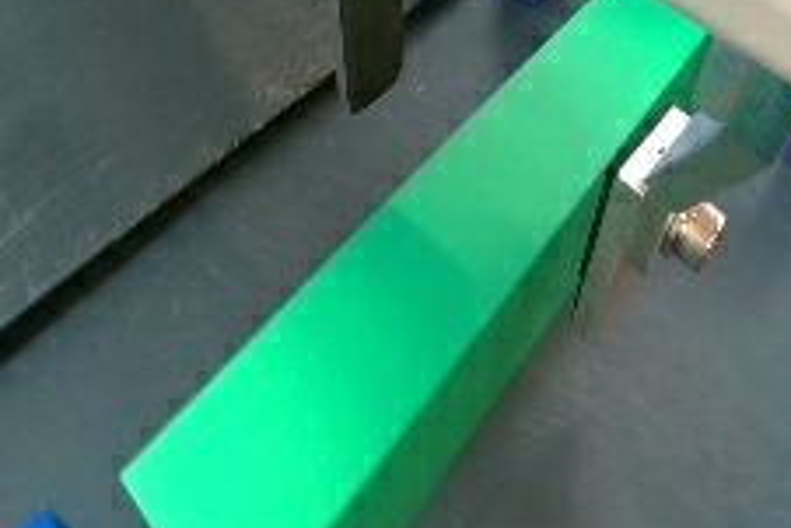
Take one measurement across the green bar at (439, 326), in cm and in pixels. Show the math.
True span ≈ 5.4 cm
Endpoints: (337, 252), (509, 377)
Span in pixels = sqrt((509 - 337)^2 + (377 - 252)^2) = 213 px
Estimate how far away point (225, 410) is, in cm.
11.2
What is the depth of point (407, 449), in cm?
11.6
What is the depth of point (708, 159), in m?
0.099
